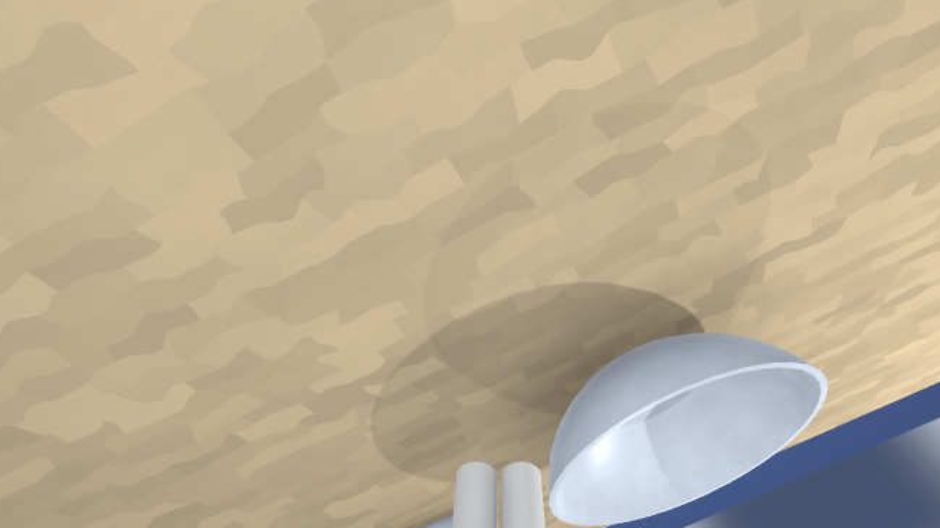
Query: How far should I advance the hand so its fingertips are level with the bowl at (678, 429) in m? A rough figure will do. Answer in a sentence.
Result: To be level with the bowl, the gripper must still advance 0.13 m.
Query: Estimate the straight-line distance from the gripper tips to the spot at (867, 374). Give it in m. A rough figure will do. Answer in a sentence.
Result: Distance from the claw tips to the spot at (867, 374) is estimated at 0.33 m.
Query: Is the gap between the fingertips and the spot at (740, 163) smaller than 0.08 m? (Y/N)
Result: N
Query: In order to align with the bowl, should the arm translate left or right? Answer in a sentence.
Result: With the gripper as reference, the bowl sits to the right.
